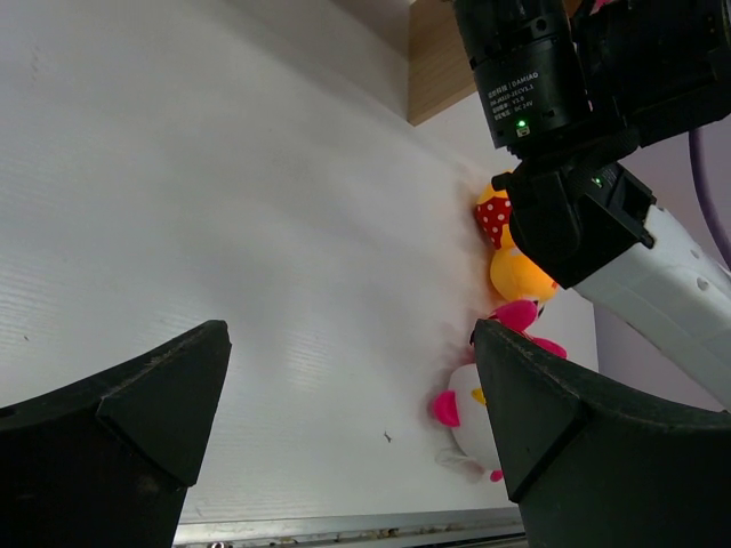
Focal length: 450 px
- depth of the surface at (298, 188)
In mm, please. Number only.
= 435
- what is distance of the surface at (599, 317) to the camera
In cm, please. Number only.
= 88.1
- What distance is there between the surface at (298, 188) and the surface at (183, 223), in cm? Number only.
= 12.3
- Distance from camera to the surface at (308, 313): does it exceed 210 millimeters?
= yes
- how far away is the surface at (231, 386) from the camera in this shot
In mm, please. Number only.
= 352
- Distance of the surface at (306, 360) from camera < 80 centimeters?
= yes
